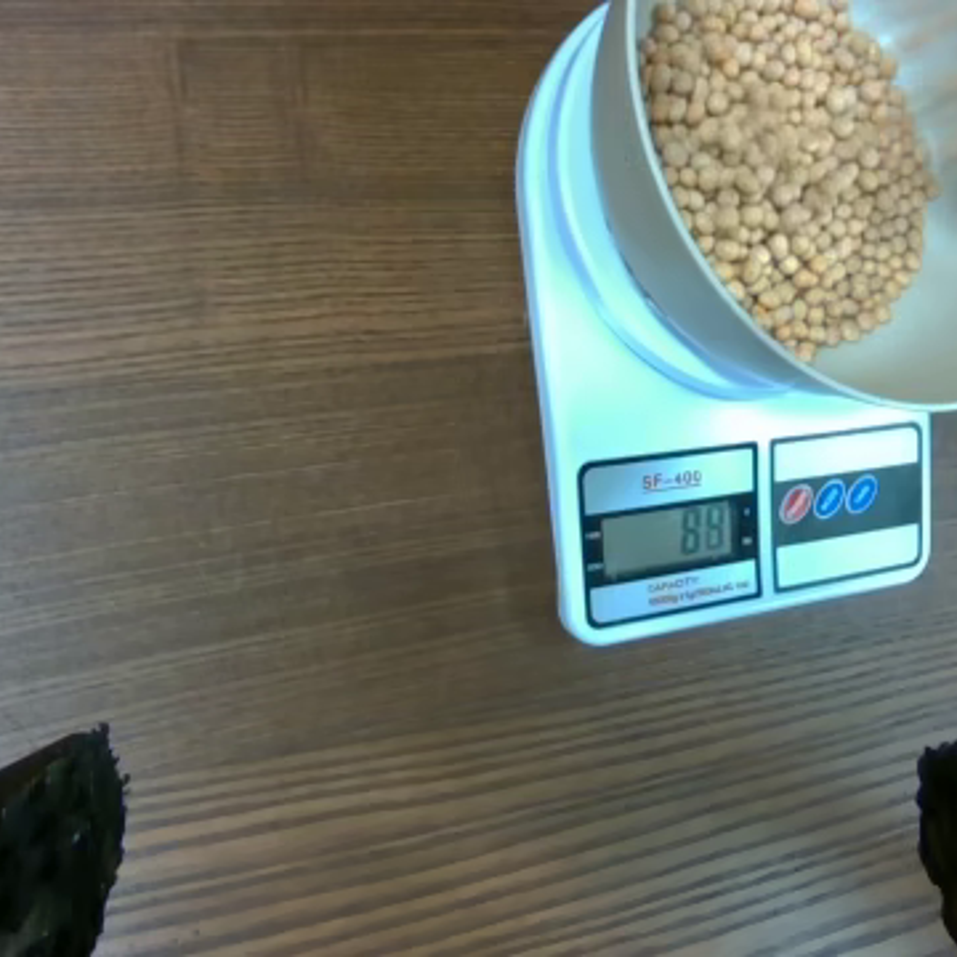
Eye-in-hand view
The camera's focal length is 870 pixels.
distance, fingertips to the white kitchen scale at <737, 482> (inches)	8
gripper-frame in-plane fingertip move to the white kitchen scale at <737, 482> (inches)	right by 3, down by 2
